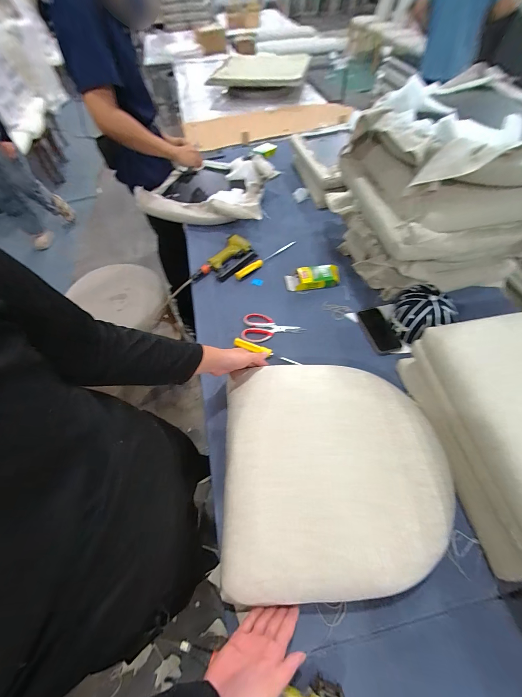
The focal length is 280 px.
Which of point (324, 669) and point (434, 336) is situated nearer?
point (324, 669)

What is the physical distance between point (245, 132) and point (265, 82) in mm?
674

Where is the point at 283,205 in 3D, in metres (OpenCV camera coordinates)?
(0.099, -0.634, 1.222)

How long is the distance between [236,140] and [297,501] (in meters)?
1.983

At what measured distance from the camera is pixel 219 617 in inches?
41.09

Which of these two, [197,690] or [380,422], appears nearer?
[197,690]

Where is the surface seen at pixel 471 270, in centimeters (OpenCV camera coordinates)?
(66.6, -24.5, 87.2)

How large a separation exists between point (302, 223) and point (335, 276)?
36.2 cm

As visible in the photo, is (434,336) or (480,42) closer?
(434,336)

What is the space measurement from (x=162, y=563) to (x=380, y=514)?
0.376 metres

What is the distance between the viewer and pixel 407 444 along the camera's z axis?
1.852 ft

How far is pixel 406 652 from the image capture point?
46.2 centimetres

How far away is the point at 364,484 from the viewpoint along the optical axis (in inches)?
20.94

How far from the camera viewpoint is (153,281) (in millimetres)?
1244

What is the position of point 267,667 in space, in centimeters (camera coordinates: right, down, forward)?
(0.9, 45.2, 39.2)

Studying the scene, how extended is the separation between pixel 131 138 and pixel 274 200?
594mm

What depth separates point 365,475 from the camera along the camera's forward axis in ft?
1.770

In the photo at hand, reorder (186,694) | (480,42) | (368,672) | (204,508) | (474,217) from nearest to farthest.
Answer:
1. (186,694)
2. (368,672)
3. (474,217)
4. (204,508)
5. (480,42)

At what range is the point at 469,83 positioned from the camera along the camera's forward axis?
73.4 cm

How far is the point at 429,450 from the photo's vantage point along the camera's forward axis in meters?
0.562

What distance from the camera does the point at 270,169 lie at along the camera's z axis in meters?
1.157

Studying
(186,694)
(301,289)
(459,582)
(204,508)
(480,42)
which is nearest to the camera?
(186,694)

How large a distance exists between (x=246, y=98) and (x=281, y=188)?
1.451 m
